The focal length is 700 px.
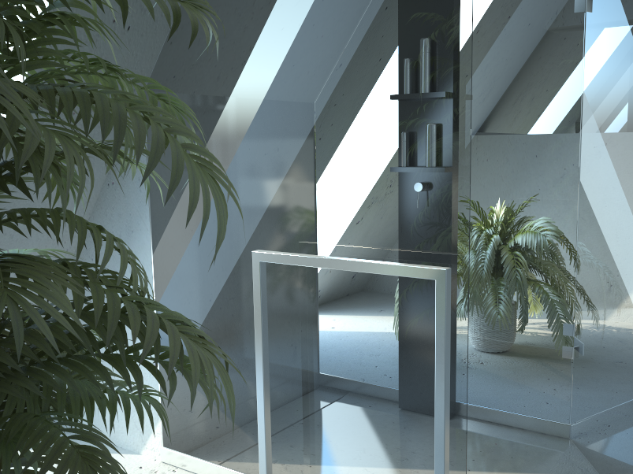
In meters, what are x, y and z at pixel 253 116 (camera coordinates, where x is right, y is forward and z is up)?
(-0.19, 2.18, 0.37)

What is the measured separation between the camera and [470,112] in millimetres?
1760

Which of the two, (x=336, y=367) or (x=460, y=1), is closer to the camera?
(x=460, y=1)

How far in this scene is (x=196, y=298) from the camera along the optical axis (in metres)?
2.42

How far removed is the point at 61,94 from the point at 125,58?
150cm

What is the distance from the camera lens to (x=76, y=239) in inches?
108

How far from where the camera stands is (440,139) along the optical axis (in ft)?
5.96

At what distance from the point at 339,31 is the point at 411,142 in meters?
0.38

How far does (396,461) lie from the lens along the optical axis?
201 centimetres

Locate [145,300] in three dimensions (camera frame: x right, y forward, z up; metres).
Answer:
(-0.24, 0.99, -0.09)

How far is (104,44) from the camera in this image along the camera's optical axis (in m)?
2.21

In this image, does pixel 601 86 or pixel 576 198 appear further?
pixel 576 198

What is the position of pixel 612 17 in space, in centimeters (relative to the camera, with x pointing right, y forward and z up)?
(97, 228, 72)

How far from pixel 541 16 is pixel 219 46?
123 cm

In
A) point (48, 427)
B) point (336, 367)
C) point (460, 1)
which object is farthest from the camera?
point (336, 367)

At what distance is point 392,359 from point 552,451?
3.43ft

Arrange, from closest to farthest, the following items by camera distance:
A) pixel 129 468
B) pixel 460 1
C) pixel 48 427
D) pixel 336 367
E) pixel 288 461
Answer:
pixel 48 427
pixel 460 1
pixel 336 367
pixel 288 461
pixel 129 468

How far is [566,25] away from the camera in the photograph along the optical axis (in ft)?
8.39

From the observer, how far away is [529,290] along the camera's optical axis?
275 centimetres

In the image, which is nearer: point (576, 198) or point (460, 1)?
point (460, 1)

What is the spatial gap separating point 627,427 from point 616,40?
49.2 inches

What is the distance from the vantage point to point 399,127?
1.88 meters

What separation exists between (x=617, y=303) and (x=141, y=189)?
5.50ft
